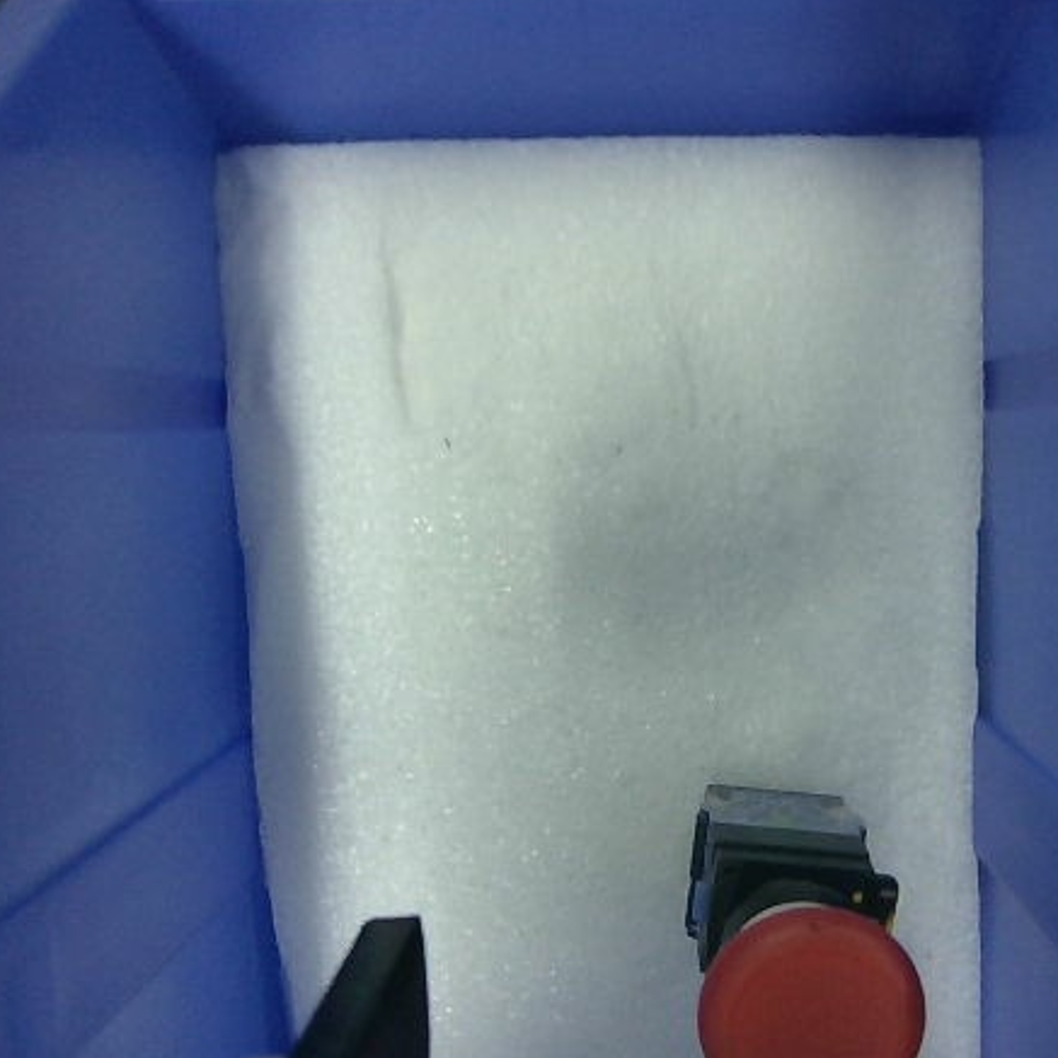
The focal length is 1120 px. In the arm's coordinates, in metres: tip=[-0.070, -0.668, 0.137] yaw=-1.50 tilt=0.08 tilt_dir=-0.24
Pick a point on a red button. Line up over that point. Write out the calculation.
Red button: at (814, 996)
Going straight down, the gripper lands at: (724, 794)
Error right in the image ≈ 0.011 m
Error up in the image ≈ -0.019 m
Image right, in the arm's axes = (cos(yaw), sin(yaw)) = (cos(-1.50), sin(-1.50)) = (0.071, -0.997)
Image up, in the arm's axes = (-sin(yaw), cos(yaw)) = (0.997, 0.071)
Move = error right × image right + error up × image up = 0.011 × (0.071, -0.997) + (-0.019) × (0.997, 0.071) = (-0.018, -0.012) m
Target = tip + move = (-0.070, -0.668) + (-0.018, -0.012) = (-0.088, -0.680) m
Length of the move = √((-0.018)² + (-0.012)²) = 0.022 m
Lined up before moving (within 0.02 m)? 0.022 ≥ 0.02, so no
